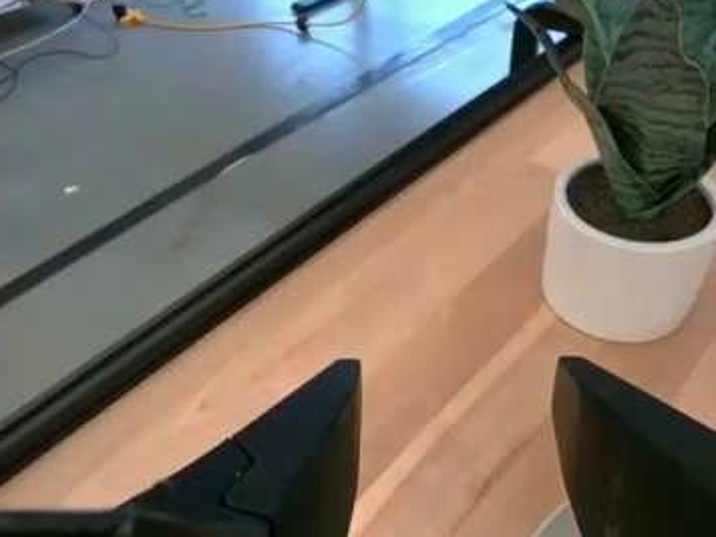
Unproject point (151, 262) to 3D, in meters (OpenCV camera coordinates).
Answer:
(-0.574, -0.017, 1.865)

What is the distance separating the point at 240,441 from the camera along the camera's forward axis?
7.5 centimetres

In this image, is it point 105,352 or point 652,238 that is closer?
point 652,238

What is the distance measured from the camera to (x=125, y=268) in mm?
1862

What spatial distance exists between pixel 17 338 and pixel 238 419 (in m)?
1.57

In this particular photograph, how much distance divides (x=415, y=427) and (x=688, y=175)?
0.616 ft

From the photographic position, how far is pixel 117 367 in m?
0.37

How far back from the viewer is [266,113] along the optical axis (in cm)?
241.0

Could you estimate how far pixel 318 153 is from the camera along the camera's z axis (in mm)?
2193

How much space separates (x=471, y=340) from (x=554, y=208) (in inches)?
3.56

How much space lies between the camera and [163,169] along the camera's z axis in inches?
86.69

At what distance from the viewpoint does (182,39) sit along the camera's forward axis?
2932mm

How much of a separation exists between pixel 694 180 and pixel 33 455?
36.5 centimetres

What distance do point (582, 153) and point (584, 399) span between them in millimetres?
464

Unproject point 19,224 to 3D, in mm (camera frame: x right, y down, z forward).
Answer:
(-1035, -135, 2060)

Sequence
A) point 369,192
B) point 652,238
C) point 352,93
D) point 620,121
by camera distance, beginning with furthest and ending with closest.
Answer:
point 352,93 > point 369,192 > point 652,238 > point 620,121

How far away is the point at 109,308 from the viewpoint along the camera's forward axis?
174.6 centimetres

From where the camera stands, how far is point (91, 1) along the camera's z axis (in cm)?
330.8

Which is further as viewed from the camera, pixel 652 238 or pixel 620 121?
pixel 652 238

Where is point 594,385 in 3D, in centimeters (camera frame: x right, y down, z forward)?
(3.4, 1.7, 9.0)

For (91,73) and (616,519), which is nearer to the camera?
(616,519)

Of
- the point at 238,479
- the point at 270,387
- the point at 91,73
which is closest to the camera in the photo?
the point at 238,479

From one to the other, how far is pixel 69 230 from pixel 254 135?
0.68 meters
